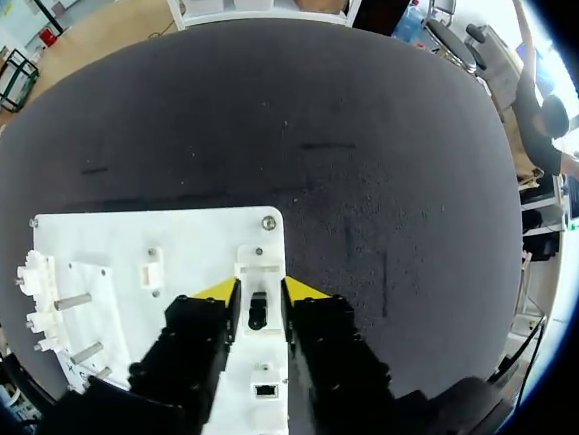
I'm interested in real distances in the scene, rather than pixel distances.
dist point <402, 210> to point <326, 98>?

117 millimetres

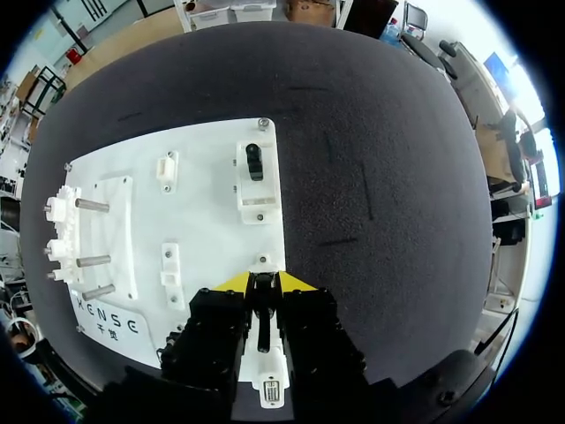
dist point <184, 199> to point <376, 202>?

171 millimetres

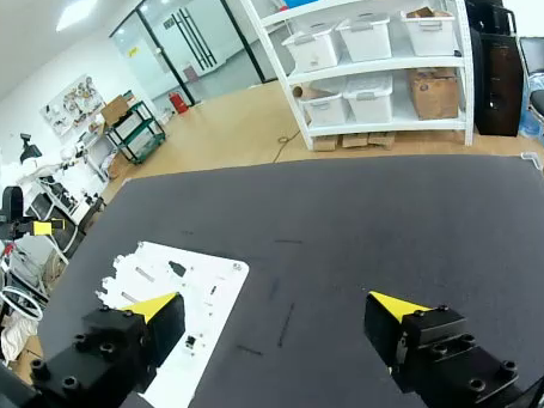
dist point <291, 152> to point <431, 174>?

1436 millimetres

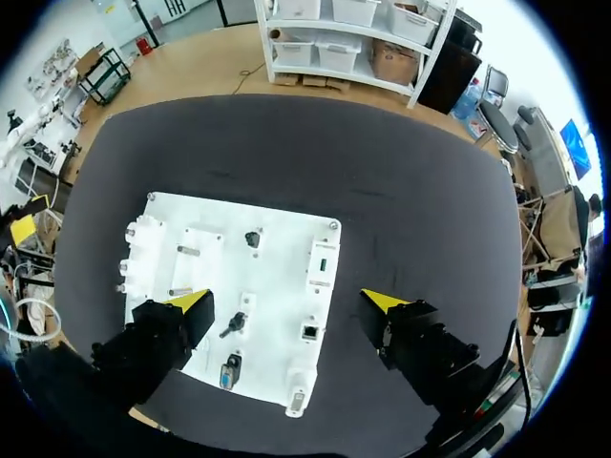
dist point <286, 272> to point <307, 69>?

1377 millimetres

